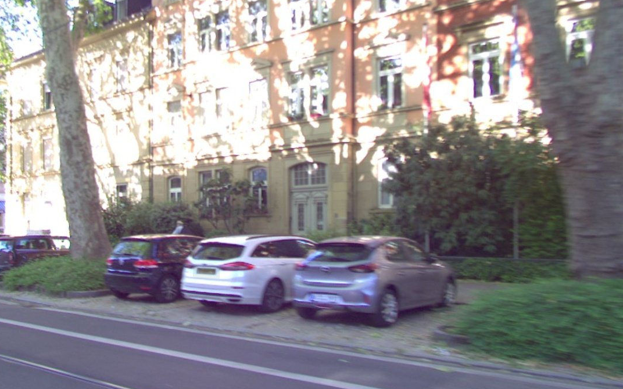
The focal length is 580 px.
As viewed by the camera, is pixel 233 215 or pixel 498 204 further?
pixel 233 215

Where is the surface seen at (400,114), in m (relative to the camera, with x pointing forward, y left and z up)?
(22.21, -3.13, 2.82)

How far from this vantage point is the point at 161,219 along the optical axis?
23.0 m

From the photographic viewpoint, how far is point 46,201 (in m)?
34.2

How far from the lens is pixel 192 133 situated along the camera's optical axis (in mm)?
26768

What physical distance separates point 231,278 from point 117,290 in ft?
10.8

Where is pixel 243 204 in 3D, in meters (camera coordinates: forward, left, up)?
(22.82, 2.68, -0.39)

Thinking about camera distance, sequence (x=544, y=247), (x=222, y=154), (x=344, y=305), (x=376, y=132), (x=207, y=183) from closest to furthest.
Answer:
(x=344, y=305) → (x=544, y=247) → (x=376, y=132) → (x=222, y=154) → (x=207, y=183)

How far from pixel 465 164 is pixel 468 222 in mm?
1613

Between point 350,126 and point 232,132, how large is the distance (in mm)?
5401

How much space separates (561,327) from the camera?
763 centimetres

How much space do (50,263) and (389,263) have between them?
31.3 feet

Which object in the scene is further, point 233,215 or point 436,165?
point 233,215

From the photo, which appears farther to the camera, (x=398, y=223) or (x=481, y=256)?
(x=398, y=223)

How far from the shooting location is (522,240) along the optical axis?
673 inches

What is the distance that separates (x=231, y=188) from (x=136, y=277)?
1201 cm

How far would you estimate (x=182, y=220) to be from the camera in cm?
2284

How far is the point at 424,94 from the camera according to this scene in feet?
61.4

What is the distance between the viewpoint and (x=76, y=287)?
509 inches

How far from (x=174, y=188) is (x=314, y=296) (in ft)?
67.8

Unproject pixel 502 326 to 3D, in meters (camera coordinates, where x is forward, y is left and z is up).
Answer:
(7.75, -2.34, -1.61)

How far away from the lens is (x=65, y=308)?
11870 millimetres

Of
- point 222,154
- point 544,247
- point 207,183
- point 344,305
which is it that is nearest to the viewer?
point 344,305
